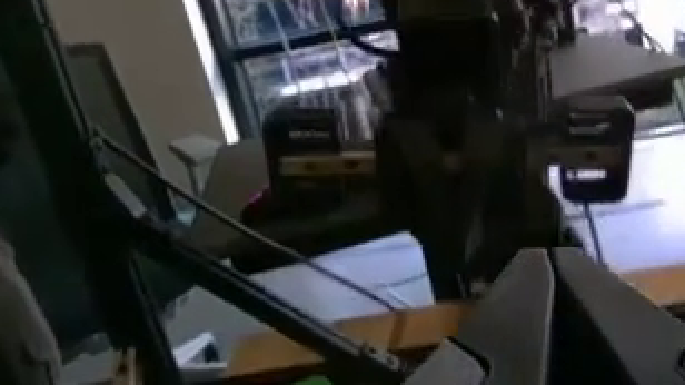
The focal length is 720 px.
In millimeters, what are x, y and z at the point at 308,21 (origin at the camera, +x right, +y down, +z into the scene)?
(-166, -870, 3719)

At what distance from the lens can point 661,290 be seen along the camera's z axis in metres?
0.71

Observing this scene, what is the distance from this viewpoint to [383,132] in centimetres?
34.6

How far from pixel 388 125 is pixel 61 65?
37.4 centimetres

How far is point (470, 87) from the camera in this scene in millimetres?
360

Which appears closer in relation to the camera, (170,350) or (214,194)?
(170,350)

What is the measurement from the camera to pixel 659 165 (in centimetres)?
318.5

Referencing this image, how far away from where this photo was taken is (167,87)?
3.58 metres

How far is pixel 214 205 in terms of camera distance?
1.17 m

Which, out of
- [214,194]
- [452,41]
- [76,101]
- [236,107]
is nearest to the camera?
[452,41]

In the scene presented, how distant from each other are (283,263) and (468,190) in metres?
0.63

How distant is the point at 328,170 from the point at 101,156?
333 mm

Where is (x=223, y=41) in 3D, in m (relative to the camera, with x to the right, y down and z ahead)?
(-0.586, -0.771, 3.804)

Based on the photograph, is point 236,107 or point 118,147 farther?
point 236,107

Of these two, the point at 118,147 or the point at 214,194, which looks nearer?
the point at 118,147

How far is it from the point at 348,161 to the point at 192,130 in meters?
3.35

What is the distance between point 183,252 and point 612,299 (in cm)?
59.8

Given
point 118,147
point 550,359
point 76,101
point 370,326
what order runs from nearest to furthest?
point 550,359, point 76,101, point 118,147, point 370,326

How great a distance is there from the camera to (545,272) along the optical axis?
0.09 meters

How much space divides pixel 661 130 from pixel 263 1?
2.12m

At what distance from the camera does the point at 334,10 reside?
3676mm

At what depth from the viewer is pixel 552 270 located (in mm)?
92

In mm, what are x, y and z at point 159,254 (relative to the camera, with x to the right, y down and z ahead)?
(-151, 52, 658)
